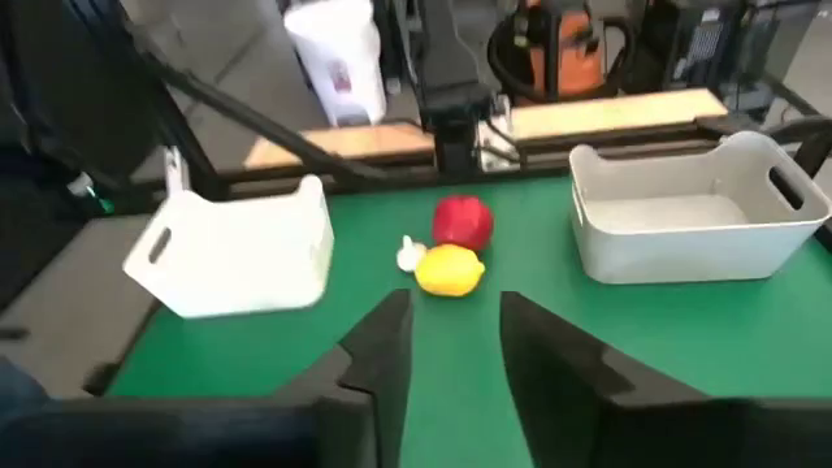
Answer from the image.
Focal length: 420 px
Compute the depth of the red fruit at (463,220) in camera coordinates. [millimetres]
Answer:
Approx. 443 millimetres
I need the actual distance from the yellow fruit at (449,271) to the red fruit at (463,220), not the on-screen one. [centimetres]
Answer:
Approx. 5.9 centimetres
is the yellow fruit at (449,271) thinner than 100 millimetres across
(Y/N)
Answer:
Y
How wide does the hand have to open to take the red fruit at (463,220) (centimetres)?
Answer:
Approx. 6.3 centimetres
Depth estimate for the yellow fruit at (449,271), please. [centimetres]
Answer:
Approx. 41.9 centimetres
